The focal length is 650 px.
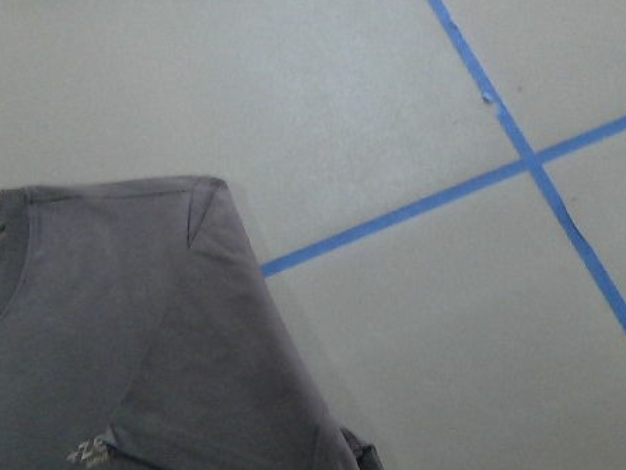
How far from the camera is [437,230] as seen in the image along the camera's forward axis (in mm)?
442

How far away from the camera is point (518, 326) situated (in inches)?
16.07

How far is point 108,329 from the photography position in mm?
442

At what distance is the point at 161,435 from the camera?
1.336ft

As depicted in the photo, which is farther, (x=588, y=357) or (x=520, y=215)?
(x=520, y=215)

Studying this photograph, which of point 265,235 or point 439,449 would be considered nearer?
point 439,449

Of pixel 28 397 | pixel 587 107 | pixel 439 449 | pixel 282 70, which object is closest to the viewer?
pixel 439 449

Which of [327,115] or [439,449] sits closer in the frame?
[439,449]

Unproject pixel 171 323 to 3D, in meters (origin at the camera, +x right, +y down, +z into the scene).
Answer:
(-0.096, 0.060, 0.438)

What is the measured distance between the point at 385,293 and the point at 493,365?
0.082 metres

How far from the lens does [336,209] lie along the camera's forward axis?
459 mm

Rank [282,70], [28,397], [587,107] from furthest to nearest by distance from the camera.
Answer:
1. [282,70]
2. [587,107]
3. [28,397]

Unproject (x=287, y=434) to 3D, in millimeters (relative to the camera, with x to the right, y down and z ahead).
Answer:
(-16, 123, 398)

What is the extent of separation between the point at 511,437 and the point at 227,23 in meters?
0.386

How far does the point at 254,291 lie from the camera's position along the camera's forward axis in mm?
441

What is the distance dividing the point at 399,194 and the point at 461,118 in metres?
0.076

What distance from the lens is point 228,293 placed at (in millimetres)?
442

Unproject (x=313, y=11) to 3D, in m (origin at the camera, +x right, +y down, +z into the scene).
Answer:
(0.000, -0.182, 0.536)

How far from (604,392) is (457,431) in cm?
9.2

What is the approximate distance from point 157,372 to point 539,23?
0.383 meters

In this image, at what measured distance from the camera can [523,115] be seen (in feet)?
1.542

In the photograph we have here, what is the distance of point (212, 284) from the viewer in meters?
0.446
